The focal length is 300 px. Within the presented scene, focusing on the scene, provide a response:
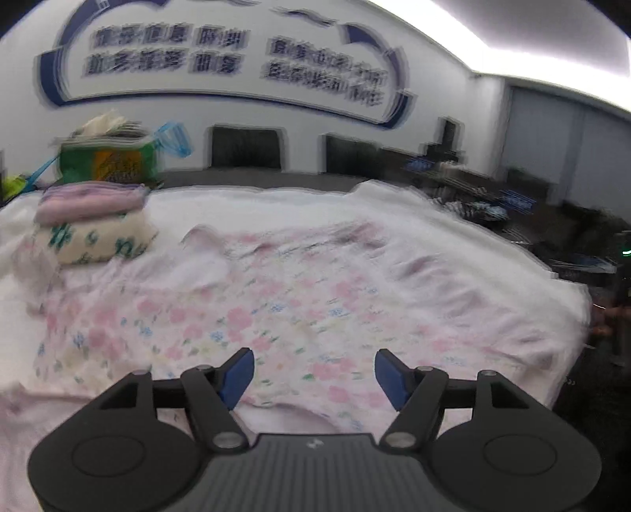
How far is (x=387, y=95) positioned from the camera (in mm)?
2866

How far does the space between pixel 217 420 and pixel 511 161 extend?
16.019 ft

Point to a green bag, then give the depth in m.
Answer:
[107,160], 0.501 m

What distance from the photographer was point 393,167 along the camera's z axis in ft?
9.247

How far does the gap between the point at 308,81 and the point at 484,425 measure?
3113 millimetres

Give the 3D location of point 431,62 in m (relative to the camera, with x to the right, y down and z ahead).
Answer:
(1.589, -2.977, 2.811)

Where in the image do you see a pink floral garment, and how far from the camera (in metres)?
[276,311], 0.262 metres

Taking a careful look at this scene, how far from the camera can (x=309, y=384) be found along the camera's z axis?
19.0cm

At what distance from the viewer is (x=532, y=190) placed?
1.919m

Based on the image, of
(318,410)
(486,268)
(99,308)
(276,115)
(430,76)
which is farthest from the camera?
(430,76)

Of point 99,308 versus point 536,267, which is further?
point 536,267

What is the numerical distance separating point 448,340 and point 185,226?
389mm

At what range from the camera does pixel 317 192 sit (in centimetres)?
73.5

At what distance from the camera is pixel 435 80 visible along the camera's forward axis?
2996 mm

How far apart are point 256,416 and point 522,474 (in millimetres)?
151

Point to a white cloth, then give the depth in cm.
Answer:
(284, 205), 58.2 cm

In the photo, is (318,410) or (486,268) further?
(486,268)

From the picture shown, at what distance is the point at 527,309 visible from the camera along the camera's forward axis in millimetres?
351

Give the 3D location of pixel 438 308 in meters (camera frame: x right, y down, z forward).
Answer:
(0.143, 0.029, 0.309)

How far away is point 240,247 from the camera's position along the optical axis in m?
0.371
